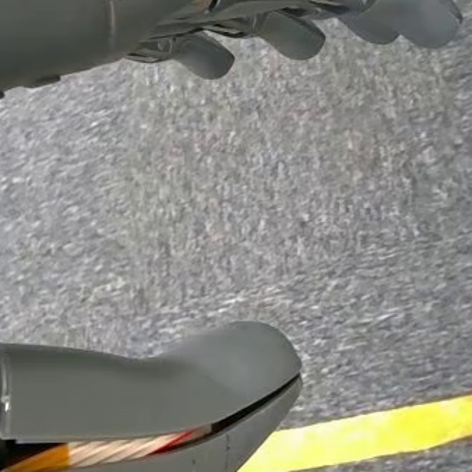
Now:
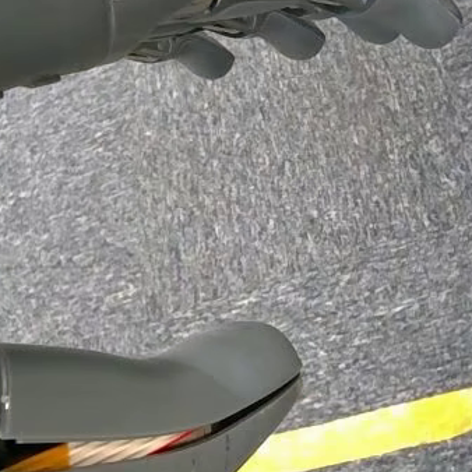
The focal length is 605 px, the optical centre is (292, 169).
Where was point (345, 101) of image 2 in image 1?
[342, 105]
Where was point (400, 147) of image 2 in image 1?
[394, 155]
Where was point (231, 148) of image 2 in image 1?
[225, 146]
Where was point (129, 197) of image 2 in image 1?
[121, 189]
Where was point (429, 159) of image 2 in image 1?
[422, 169]
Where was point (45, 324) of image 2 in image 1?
[32, 312]
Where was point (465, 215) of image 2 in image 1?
[455, 228]
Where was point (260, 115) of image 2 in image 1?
[256, 114]
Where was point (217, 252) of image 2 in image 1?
[206, 249]
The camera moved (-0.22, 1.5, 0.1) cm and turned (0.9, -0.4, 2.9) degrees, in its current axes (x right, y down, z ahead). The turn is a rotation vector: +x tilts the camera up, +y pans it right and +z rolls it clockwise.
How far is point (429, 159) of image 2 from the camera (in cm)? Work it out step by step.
Same point in image 1: (422, 169)
Lens distortion: small
Corrected for the turn = (422, 169) rotated by (-0.9, 0.4, -2.9) degrees = (427, 172)
Disparity in y = 172 - 159 = 13 px
Pixels from centre = 172 - 169 = 3 px
Depth = (focal length × move down - pixels from centre × move ahead) / disparity = (605 × 1.5 - 3 × 0.1) / 13 = (907.5 - 0.3) / 13 = 907.2 / 13 = 69.8 cm
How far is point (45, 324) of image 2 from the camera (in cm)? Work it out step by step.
Same point in image 1: (32, 312)
Lens distortion: small
Corrected for the turn = (32, 312) rotated by (-0.9, 0.4, -2.9) degrees = (44, 335)
Disparity in y = 335 - 324 = 11 px
Pixels from centre = 335 - 169 = 166 px
Depth = (focal length × move down - pixels from centre × move ahead) / disparity = (605 × 1.5 - 166 × 0.1) / 11 = (907.5 - 16.6) / 11 = 890.9 / 11 = 81.0 cm
